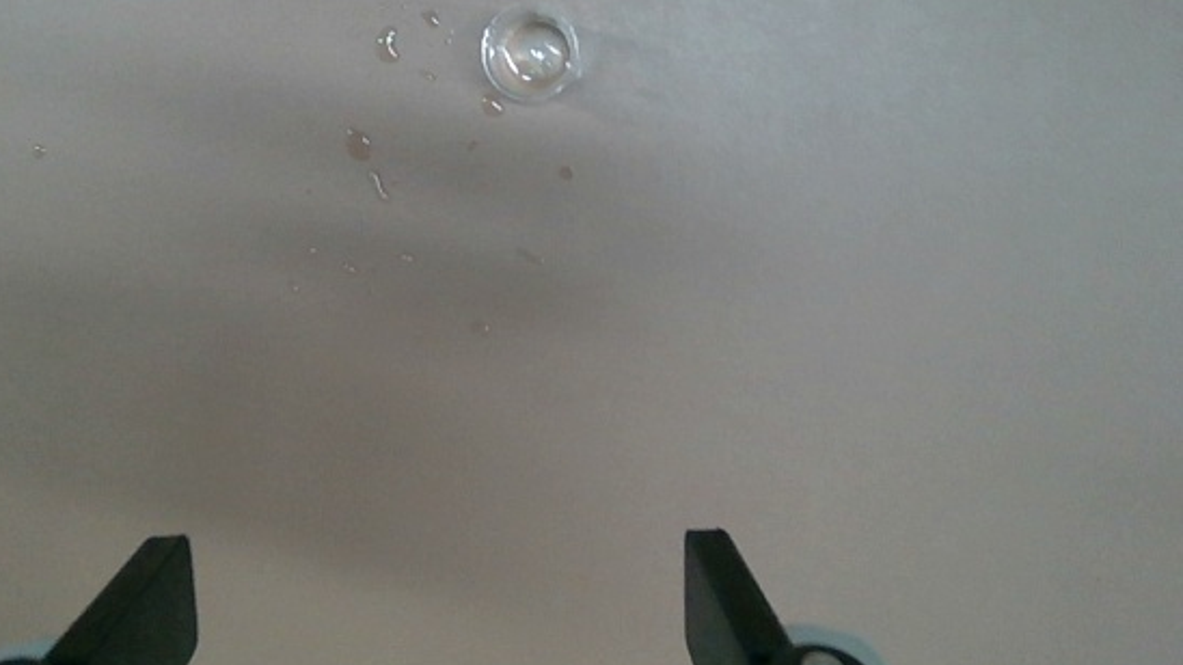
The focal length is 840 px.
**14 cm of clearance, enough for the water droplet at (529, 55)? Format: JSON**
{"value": true}

